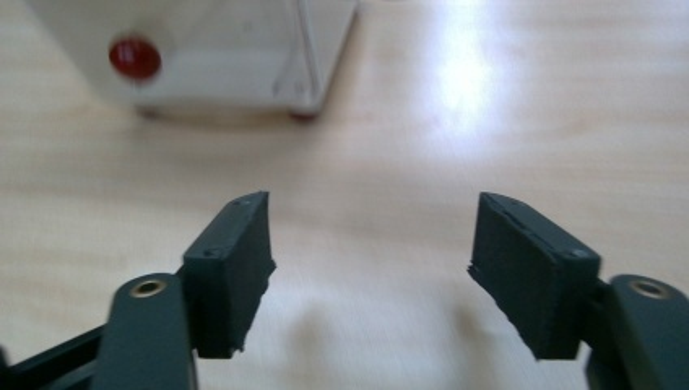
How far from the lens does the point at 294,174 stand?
17.9 centimetres

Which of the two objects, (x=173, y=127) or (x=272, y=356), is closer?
(x=272, y=356)

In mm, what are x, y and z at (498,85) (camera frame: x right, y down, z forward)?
(88, -63, 202)

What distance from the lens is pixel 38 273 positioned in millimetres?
161

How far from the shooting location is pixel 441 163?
0.567 feet

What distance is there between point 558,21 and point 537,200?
0.153m

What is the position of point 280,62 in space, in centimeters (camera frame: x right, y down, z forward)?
(-3.1, -6.5, 17.4)

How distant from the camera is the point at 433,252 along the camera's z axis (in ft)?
0.475

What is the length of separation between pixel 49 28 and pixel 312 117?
144 millimetres

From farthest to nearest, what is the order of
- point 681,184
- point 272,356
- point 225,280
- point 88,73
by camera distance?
1. point 88,73
2. point 681,184
3. point 272,356
4. point 225,280

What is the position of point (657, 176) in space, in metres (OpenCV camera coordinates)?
(0.137, -0.008, 0.153)

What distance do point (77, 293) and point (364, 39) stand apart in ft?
0.727

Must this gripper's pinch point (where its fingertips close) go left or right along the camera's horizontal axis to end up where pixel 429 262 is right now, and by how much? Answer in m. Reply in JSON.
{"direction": "right", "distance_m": 0.026}

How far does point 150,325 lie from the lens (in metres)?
0.058

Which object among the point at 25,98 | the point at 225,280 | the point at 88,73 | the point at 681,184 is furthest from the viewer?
the point at 25,98

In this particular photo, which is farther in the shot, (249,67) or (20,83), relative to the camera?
(20,83)

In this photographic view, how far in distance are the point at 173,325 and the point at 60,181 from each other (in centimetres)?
19.3

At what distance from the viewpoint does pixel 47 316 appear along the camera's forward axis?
14.7cm

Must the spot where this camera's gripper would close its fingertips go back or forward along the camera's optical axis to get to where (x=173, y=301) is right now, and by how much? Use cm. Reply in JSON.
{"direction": "back", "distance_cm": 4.9}

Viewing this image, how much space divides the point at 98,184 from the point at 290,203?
0.112 metres

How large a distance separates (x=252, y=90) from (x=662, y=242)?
194 mm

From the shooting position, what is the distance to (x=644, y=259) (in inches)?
5.22

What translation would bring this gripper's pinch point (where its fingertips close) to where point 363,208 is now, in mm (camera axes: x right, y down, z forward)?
(0, 0, 49)

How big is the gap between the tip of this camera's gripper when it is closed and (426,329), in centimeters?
4.9

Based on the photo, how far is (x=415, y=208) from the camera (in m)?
0.159

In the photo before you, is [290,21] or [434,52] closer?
[290,21]

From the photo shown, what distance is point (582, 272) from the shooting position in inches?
2.62
